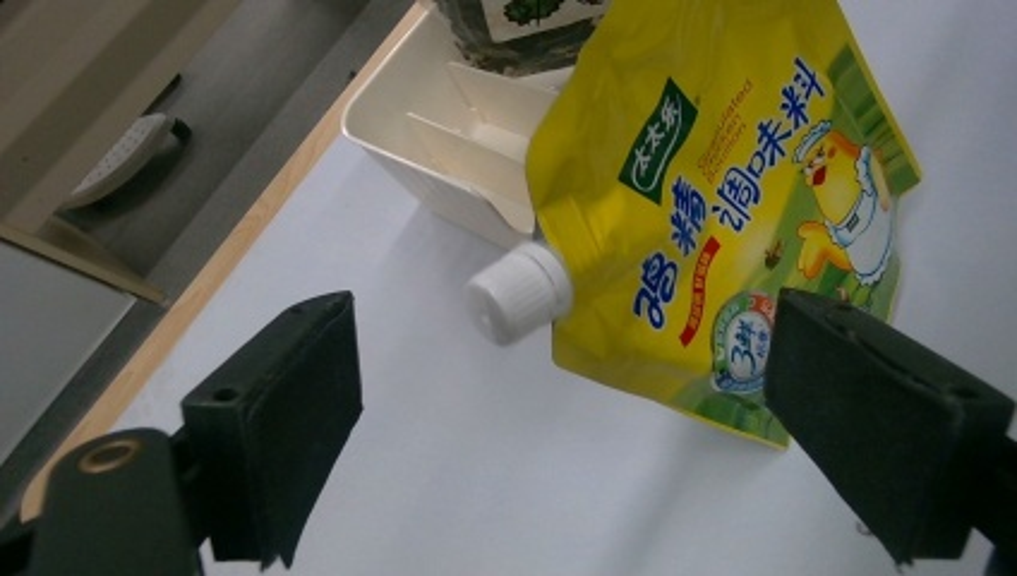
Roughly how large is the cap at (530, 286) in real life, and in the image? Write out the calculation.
True span ≈ 2.6 cm
Edge pixels: (478, 324), (564, 263)
Span in the image = √((564 - 478)² + (324 - 263)²) = 105 px
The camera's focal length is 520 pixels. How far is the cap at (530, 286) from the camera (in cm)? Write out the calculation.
Distance from the camera = focal length × true span / span in the image = 520 × 2.6 / 105 = 12.9 cm
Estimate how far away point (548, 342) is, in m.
0.30
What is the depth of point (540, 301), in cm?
12.4
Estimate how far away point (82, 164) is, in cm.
112.2
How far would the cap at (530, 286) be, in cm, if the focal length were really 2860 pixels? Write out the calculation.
Distance from the camera = focal length × true span / span in the image = 2860 × 2.6 / 105 = 70.8 cm
